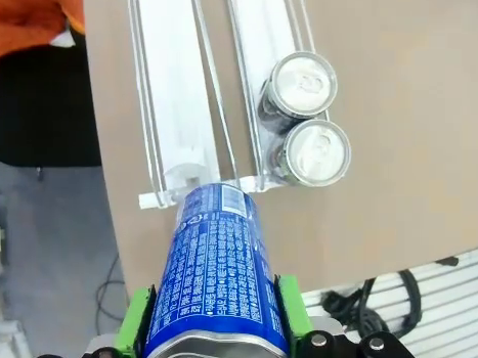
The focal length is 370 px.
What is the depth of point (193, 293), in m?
0.119
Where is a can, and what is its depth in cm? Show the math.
Location: (314, 154)
Edges: (310, 120), (310, 185)
Span in pixels = 185 - 120 = 65 px
Physical span ≈ 5.3 cm
Depth = focal length · physical span / span in pixels = 370 · 5.3 / 65 = 30.2 cm
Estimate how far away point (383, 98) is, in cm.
42.2
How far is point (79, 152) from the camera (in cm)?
94.7
